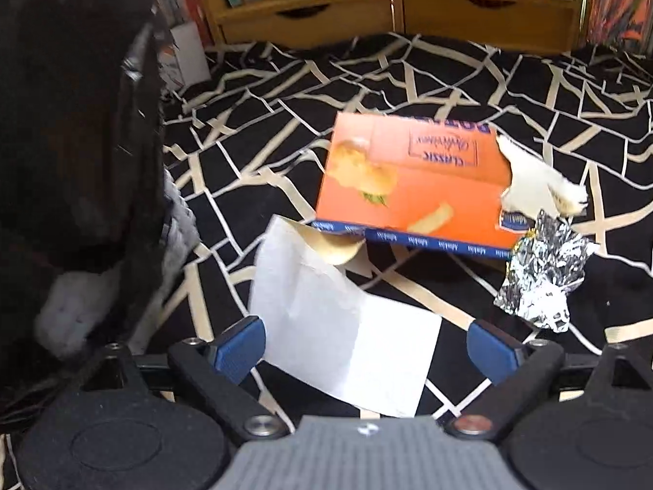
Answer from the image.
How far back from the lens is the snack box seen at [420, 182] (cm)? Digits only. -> 21.2
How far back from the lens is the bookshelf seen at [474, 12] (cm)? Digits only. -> 38.6
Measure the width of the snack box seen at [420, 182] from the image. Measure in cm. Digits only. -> 10.8
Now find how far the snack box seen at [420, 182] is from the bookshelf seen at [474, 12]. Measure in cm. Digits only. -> 32.8
